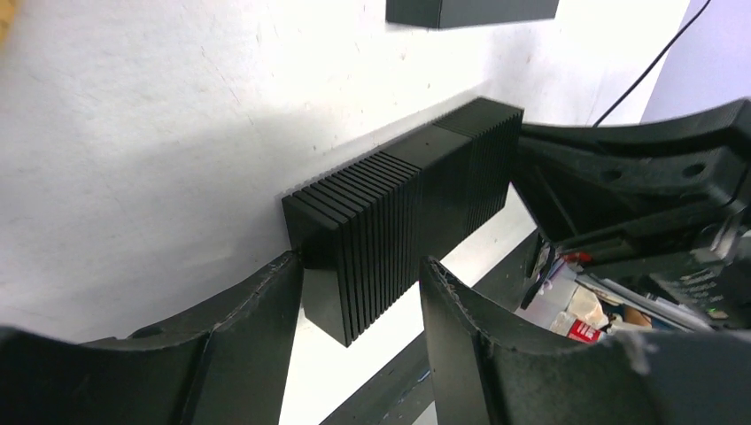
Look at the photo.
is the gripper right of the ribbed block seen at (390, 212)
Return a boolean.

False

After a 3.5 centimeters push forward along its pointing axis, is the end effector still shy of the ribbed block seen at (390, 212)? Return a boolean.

False

